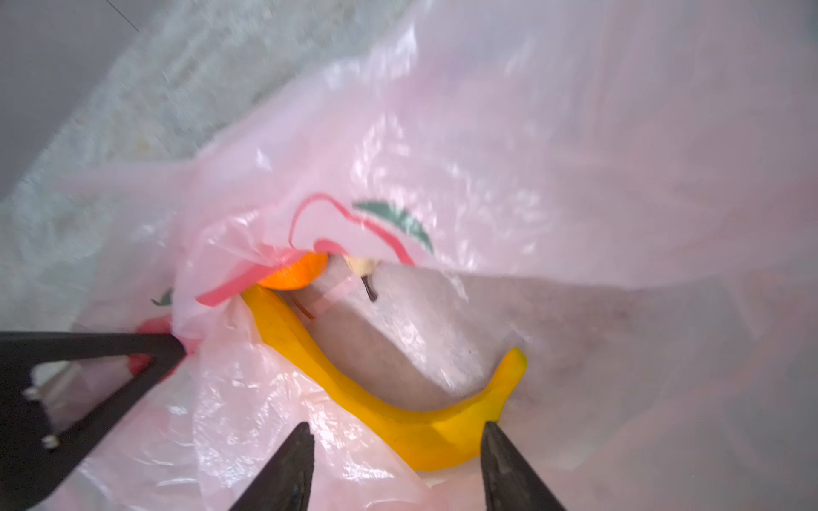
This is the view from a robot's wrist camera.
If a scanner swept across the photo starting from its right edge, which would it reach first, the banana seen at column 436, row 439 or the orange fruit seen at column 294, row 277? the banana
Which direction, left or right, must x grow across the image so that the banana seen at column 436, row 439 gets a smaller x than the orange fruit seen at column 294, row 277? left
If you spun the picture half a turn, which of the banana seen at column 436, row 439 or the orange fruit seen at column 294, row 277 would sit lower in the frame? the orange fruit
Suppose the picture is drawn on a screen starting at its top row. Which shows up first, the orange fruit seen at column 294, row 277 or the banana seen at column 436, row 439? the orange fruit
